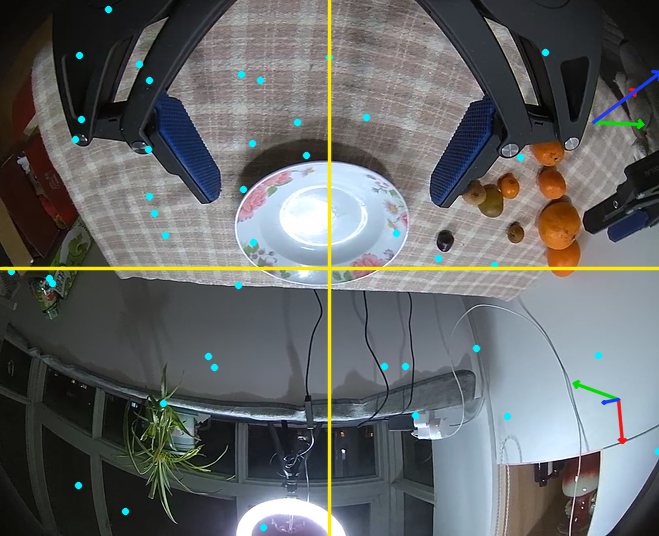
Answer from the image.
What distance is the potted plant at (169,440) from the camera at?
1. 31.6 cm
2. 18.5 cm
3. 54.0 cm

1

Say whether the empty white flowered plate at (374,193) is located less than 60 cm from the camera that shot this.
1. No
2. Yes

2

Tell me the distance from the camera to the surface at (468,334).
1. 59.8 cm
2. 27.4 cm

1

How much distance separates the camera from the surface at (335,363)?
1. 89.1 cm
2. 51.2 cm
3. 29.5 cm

2

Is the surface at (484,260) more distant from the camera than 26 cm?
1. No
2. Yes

2

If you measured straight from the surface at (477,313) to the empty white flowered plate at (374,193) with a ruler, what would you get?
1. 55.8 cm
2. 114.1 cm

1

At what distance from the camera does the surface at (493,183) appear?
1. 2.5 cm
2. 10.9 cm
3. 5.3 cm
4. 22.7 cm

4

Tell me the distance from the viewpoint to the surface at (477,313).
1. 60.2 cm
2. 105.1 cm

1

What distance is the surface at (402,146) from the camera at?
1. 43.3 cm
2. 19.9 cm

2

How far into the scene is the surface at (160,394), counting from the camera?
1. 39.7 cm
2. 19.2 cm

1

